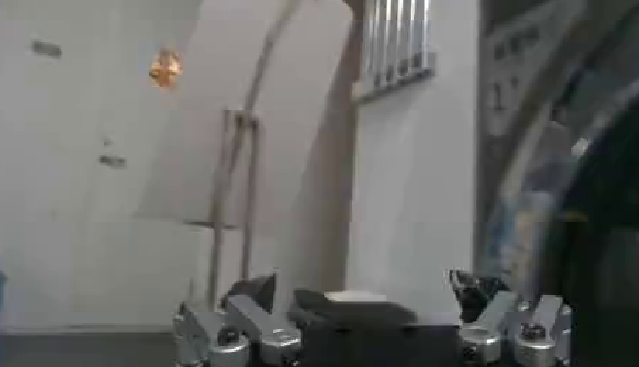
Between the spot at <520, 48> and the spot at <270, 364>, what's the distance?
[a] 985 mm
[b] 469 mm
b
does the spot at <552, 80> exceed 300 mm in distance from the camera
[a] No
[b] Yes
b
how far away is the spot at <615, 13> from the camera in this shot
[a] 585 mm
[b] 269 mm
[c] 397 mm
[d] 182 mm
c
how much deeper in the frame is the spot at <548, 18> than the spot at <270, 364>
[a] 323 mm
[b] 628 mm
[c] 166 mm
a
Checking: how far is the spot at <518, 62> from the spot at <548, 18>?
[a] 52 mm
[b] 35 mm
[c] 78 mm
a
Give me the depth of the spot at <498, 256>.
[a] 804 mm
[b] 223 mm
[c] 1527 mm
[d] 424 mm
d
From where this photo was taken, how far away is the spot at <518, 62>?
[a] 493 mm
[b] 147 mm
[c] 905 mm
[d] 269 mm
a
